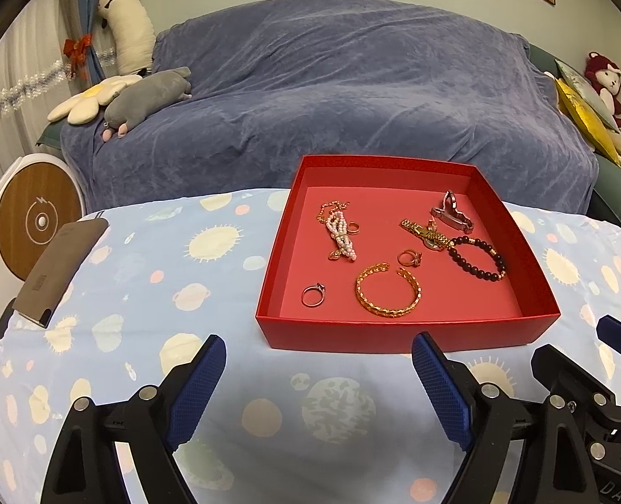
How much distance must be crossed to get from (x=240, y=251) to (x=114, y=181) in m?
0.882

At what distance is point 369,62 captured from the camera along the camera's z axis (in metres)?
0.843

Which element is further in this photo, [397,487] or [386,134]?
[386,134]

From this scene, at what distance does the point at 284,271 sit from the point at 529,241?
31.8 centimetres

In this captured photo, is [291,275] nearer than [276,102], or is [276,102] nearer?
[291,275]

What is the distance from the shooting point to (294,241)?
0.282 metres

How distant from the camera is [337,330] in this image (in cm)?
16.5

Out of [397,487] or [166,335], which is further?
[166,335]

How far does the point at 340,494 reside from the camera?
116 mm

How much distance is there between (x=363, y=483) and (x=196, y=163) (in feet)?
2.824

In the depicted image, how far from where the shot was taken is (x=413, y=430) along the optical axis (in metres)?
0.144

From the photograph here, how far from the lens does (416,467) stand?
0.123 m

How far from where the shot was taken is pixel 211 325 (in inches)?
8.49

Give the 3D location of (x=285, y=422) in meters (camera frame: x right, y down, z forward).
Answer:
(-0.019, 0.119, 0.156)

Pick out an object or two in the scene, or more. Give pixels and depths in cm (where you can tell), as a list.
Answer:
- clip [451, 214]: 29.8 cm
- bangle [388, 295]
- table [148, 288]: 24.9 cm
- ring [313, 296]
- box [404, 337]: 16.6 cm
- sofa [340, 88]: 79.3 cm

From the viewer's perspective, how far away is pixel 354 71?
0.859 m

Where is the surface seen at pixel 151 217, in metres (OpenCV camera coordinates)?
(-0.236, -0.055, 0.340)

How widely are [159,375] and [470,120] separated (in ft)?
3.128
